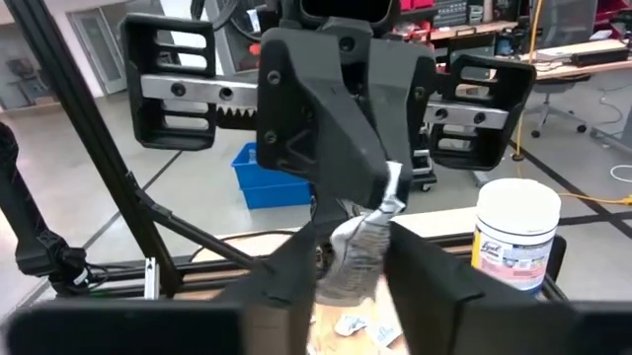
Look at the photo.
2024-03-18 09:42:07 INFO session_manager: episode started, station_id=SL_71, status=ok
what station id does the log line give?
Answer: SL_71
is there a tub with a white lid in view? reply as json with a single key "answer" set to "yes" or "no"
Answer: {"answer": "yes"}
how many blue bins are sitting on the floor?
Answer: just one
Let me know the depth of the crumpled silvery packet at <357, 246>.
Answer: About 10.2 cm
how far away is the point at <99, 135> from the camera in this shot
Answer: About 52.5 cm
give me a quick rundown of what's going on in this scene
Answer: a black robot gripper is holding a crumpled, silvery-white piece of packaging over a wooden surface, with the blurry dark fingers of another gripper at the bottom of the frame. a white-lidded container stands to the right. behind it all is a workshop-like room with a grey floor, a blue bin, desks and an office chair.
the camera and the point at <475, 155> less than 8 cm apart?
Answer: No
